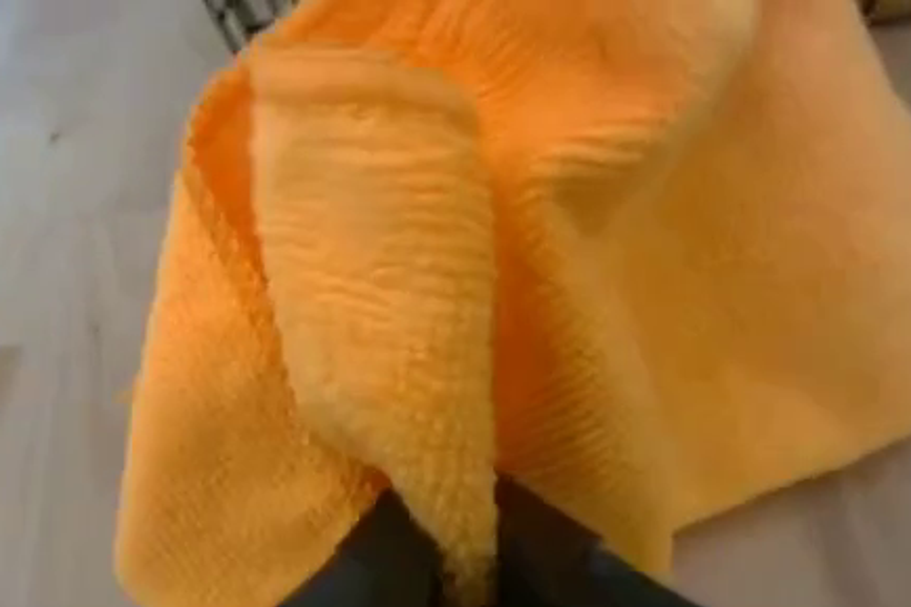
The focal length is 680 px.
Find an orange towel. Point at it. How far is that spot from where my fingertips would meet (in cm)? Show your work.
Where the fingertips would meet: at (444, 504), depth ≈ 11.0 cm
Orange towel: at (437, 454), depth ≈ 8.2 cm
Ahead = object depth - fingertip depth = 8.2 - 11.0 = -2.8 cm
Right of the fingertips ≈ -0.3 cm
Down from the fingertips ≈ -1.1 cm
Straight-line distance = √(ahead² + right² + down²) = √((-2.8)² + (-0.3)² + (-1.1)²) = 3.0 cm
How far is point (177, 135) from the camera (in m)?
0.235
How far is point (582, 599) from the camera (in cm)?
6.3
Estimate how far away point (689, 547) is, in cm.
13.5
